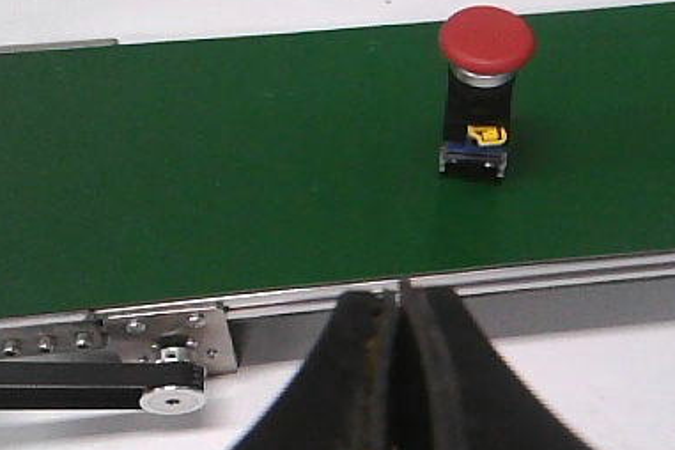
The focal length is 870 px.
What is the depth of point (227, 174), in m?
0.398
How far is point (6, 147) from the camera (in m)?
0.405
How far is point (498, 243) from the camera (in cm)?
37.8
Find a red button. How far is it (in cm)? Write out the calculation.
Position in the image: (484, 39)
Edges: (440, 39), (534, 39)
Size in the image = 534 − 440 = 94 px
Real size ≈ 3.8 cm
Distance = focal length × real size / size in the image = 870 × 3.8 / 94 = 35.2 cm
